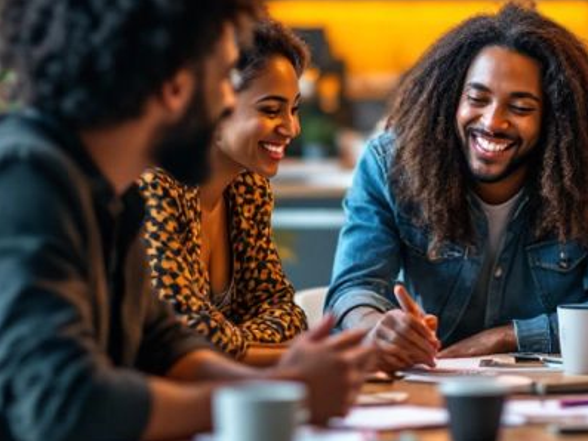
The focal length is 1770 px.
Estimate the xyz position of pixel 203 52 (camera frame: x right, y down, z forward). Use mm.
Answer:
(-98, -183, 1940)

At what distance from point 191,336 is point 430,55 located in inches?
42.6

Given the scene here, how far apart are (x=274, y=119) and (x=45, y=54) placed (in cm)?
98

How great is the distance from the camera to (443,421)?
1.99 m

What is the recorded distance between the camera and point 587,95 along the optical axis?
3047 mm

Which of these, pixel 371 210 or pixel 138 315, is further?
pixel 371 210

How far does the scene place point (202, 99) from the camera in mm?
1966

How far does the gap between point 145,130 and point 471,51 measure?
1.22 metres

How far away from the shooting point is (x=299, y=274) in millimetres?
6265

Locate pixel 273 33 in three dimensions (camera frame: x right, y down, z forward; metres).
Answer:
(-0.03, -0.31, 2.91)

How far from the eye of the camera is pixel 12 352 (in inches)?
67.9

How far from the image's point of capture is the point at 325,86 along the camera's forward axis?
735cm

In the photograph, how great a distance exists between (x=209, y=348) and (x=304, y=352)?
34 cm

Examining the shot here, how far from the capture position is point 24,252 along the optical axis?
1.75 m

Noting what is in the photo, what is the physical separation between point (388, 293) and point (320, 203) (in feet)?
10.6

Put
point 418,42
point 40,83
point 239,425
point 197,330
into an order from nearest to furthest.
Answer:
1. point 239,425
2. point 40,83
3. point 197,330
4. point 418,42

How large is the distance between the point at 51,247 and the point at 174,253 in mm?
946

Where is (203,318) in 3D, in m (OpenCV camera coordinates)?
(-0.13, 0.15, 2.66)

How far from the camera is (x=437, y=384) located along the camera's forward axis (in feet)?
7.65

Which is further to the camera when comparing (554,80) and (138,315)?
(554,80)

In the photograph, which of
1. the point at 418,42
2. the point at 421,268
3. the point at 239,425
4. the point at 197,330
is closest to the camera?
the point at 239,425

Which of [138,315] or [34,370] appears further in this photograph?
[138,315]

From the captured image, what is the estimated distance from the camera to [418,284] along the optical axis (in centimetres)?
310
